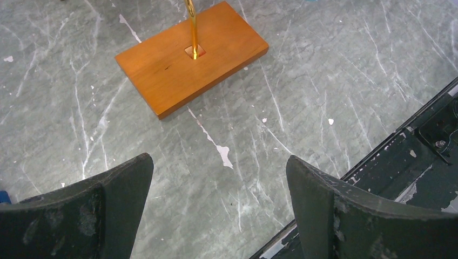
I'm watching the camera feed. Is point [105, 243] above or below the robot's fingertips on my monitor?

below

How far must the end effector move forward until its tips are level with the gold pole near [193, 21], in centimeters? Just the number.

22.7

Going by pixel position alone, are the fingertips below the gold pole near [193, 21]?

yes

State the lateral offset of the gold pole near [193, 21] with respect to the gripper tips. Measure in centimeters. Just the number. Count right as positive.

-4.3

